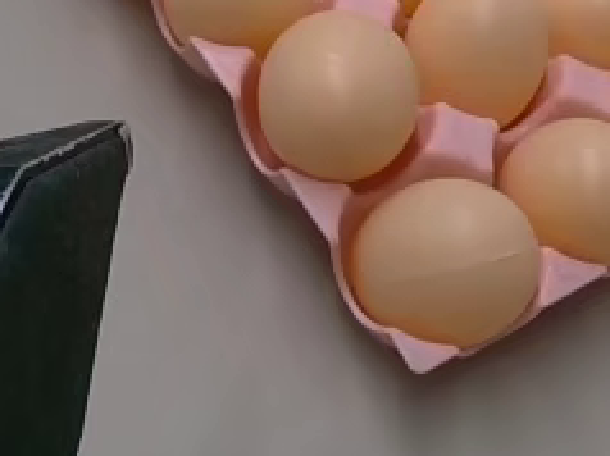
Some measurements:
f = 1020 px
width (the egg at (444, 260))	43 millimeters
